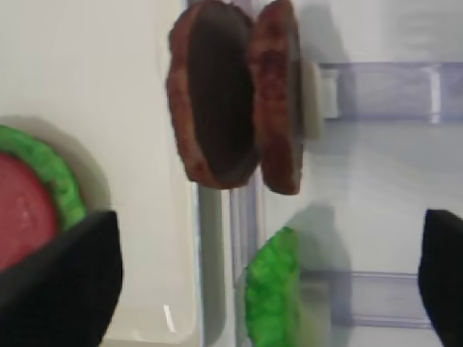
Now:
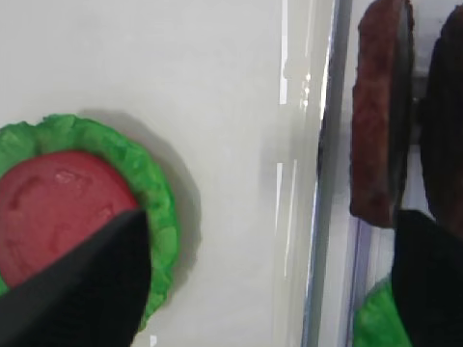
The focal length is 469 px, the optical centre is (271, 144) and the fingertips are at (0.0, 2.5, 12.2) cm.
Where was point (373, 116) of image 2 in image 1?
[178, 99]
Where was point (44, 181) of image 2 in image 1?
out of view
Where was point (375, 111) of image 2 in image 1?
[178, 96]
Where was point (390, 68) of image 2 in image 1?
[185, 62]
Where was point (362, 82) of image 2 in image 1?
[170, 75]
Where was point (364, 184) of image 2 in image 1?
[185, 154]
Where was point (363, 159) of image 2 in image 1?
[180, 135]
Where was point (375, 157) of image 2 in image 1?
[185, 132]
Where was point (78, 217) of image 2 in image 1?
out of view
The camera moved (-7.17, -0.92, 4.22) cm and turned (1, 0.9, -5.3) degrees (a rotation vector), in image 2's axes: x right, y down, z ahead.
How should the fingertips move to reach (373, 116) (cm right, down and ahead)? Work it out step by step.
Match in image 1: (178, 99)
Lens distortion: small
With the camera's turn undone = (178, 99) rotated by (-1, -0.9, 5.3) degrees = (175, 98)
Parallax in x = 175 - 373 = -198 px
Pixels from centre = 175 - 271 = -96 px
Depth = (focal length · move right - pixels from centre · move ahead) / parallax = (469 · (-7.17) - (-96) · 4.22) / (-198) = (-3362.73 - (-405.12)) / (-198) = -2957.61 / (-198) = 14.9 cm
Right of the camera = (x - centre x) · depth / focal length = (373 - 271) · 14.9 / 469 = 3.2 cm
Down from the camera = (y - centre y) · depth / focal length = (116 - 144) · 14.9 / 469 = -0.9 cm
From the fingertips = (right, down, depth) - fingertips = (3.2, -0.9, 14.9) - (0.0, 2.5, 12.2) = (3.2, -3.4, 2.7) cm
Is that point where the fingertips would close? no
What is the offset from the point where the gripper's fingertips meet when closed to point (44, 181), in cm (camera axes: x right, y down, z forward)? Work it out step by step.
Match in image 1: out of view, so can't triangulate
Depth by eye ≈ 23.0 cm
Right of the camera = (x - centre x) · depth / focal length = (44 - 271) · 23.0 / 469 = -11.1 cm
Down from the camera = (y - centre y) · depth / focal length = (181 - 144) · 23.0 / 469 = 1.8 cm
From the fingertips = (right, down, depth) - fingertips = (-11.1, 1.8, 23.0) - (0.0, 2.5, 12.2) = (-11.1, -0.7, 10.8) cm
Is that point where the fingertips would close? no
